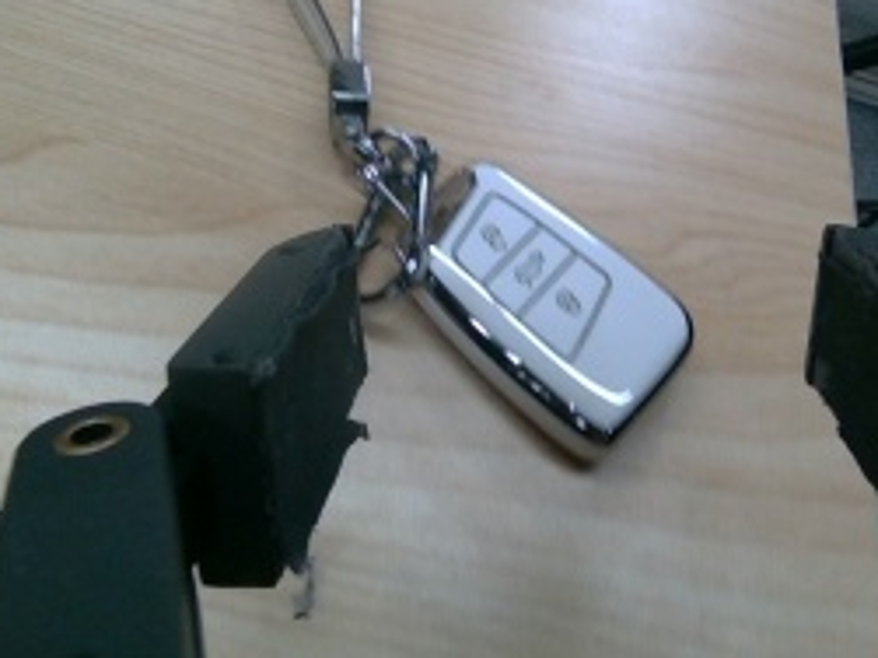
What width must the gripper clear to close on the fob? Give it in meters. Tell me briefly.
roughly 0.039m
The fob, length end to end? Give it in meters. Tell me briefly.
close to 0.061m
